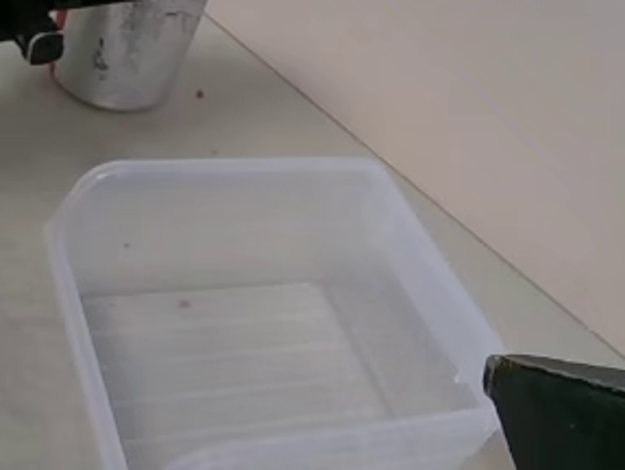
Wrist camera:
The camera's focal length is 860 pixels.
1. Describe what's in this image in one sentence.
An empty clear plastic container sits on a light surface next to a pale wall, with a silvery cylindrical object behind it and black gripper fingers at the edges.
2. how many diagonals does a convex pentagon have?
A convex pentagon has five diagonals.
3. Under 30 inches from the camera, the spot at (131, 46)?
Yes.
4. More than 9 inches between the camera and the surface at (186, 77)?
Yes.
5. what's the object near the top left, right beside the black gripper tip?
a silver can or cup
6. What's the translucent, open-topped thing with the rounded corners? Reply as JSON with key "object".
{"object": "plastic container"}
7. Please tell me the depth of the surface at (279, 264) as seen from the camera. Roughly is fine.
Around 12 inches.
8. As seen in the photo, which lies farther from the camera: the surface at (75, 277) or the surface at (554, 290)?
the surface at (554, 290)
